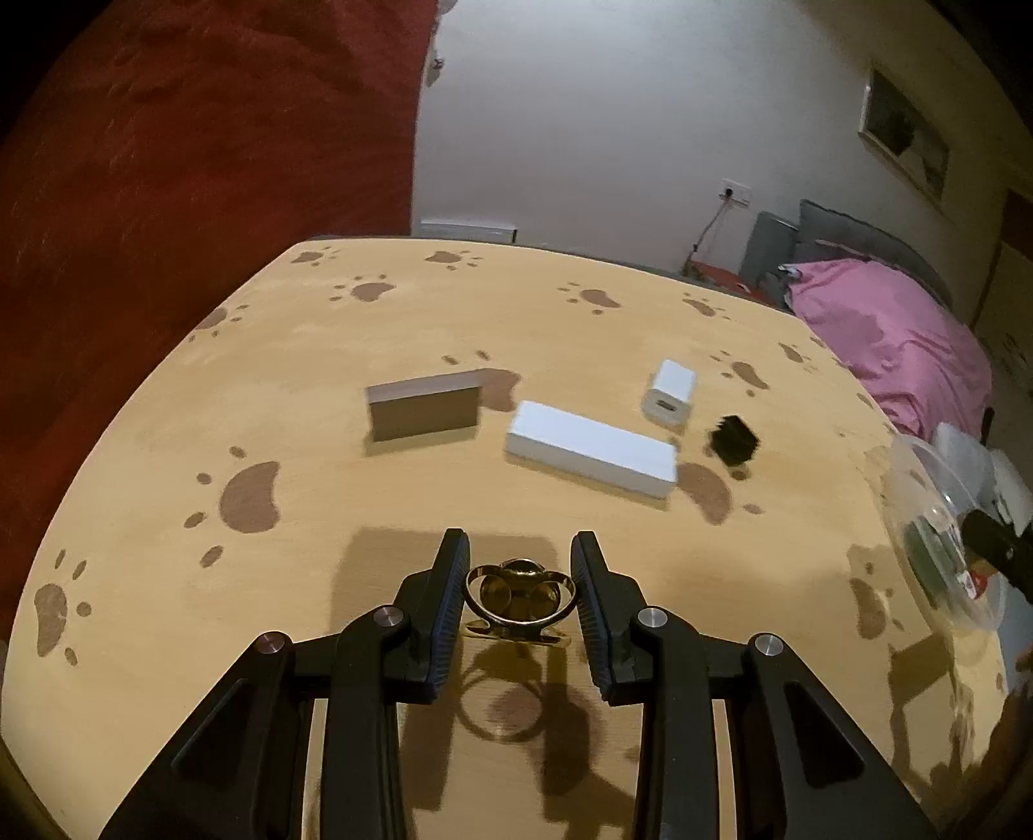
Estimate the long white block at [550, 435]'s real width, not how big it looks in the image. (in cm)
3 cm.
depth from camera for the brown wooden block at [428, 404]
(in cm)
20 cm.
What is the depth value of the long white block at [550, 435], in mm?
200 mm.
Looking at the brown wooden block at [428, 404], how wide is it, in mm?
29 mm.
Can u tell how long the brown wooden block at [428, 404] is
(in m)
0.06 m.
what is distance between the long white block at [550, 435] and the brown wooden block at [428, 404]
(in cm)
6 cm.
